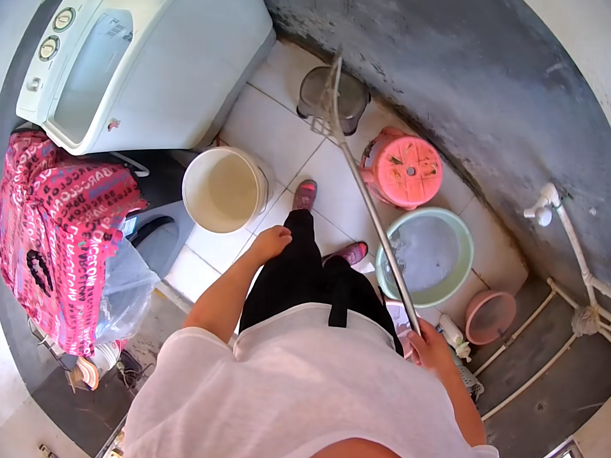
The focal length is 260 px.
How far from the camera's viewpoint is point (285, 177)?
4.016ft

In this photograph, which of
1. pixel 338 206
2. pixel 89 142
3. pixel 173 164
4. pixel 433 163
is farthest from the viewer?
pixel 173 164

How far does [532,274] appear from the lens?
1.119 metres

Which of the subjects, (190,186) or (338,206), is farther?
(338,206)

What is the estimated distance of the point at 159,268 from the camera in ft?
3.873

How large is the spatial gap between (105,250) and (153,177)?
83.2 cm

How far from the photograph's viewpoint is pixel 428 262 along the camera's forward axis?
1.197 m

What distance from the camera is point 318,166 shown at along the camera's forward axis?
3.925ft

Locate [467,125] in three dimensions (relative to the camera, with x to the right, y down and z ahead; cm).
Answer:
(51.5, -34.0, 68.4)

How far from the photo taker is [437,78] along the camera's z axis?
0.586 metres

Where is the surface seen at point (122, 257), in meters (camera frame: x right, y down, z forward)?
(-0.562, 0.082, 0.666)

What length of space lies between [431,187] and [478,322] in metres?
0.951

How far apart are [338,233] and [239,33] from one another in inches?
37.90

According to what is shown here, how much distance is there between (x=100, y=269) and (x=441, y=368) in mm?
868

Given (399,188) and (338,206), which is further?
(338,206)

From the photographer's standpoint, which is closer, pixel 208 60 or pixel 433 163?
pixel 208 60

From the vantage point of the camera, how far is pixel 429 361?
40.4 centimetres

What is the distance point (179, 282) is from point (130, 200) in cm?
79.8

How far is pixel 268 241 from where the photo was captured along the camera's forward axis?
556 mm

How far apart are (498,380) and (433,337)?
3.602 ft

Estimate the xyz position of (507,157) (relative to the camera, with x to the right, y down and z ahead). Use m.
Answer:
(0.630, -0.234, 0.628)

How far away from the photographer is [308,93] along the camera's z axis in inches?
37.18

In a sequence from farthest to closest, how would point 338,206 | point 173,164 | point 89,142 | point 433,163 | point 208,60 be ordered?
point 173,164, point 338,206, point 433,163, point 208,60, point 89,142
